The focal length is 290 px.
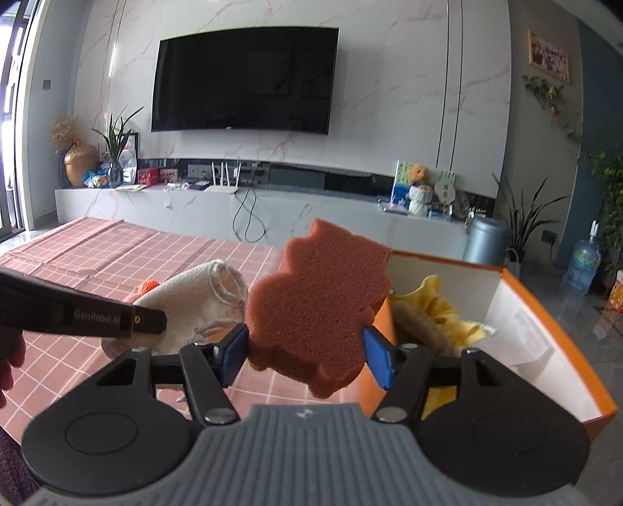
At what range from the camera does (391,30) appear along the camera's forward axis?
1319 mm

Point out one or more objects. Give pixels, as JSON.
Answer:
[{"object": "orange box", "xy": [561, 374]}]

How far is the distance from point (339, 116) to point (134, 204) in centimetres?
145.2

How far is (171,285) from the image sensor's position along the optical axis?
0.208 meters

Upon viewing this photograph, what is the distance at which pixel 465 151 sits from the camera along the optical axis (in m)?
1.564

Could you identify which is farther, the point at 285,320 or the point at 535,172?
the point at 535,172

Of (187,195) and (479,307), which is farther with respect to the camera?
(187,195)

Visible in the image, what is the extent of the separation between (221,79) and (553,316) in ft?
7.960

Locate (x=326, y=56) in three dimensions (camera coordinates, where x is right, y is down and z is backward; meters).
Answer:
(0.108, -1.175, -1.365)

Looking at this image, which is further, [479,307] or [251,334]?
[479,307]

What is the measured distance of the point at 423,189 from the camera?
1563 millimetres

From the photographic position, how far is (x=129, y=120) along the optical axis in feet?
5.642

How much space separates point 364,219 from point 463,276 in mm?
1229

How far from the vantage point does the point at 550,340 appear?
0.762 feet

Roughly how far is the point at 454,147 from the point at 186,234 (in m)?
1.786

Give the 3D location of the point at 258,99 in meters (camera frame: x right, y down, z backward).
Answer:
(-0.290, -0.963, -1.514)

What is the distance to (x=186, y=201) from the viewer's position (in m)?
1.653

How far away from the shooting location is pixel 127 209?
1.721 meters
